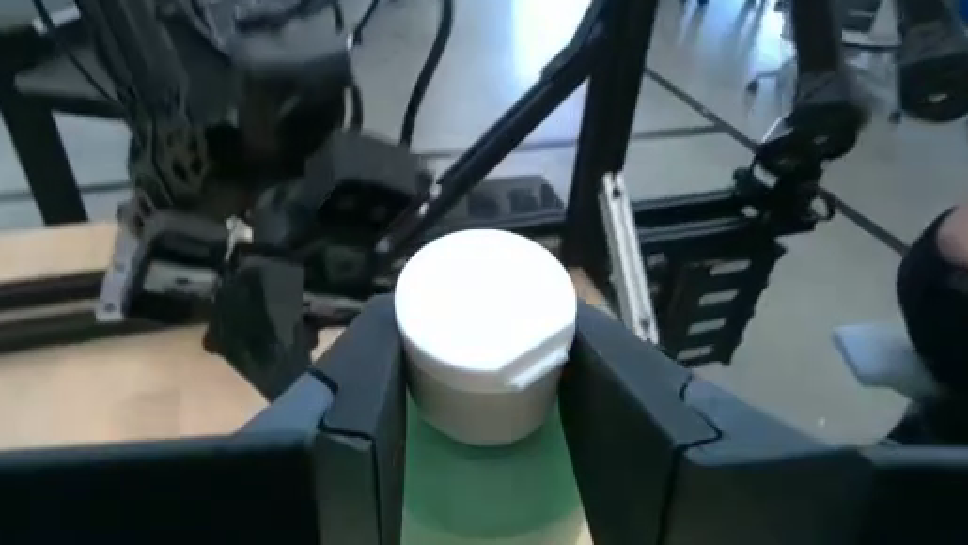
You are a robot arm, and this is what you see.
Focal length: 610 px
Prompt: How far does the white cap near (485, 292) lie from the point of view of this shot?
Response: 9.2 cm

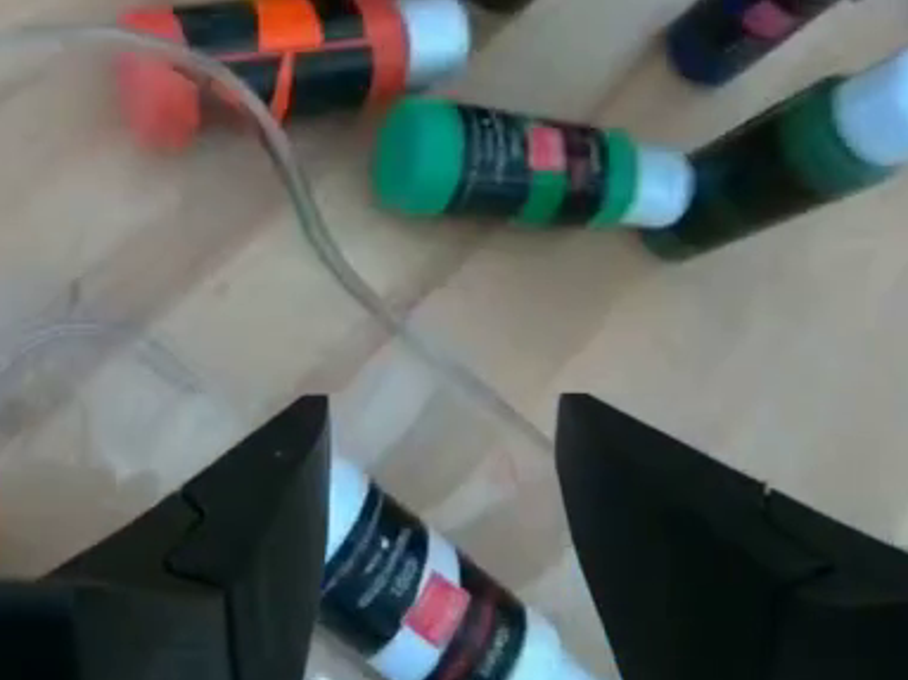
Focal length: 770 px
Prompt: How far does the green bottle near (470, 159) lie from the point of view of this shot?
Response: 21.7 cm

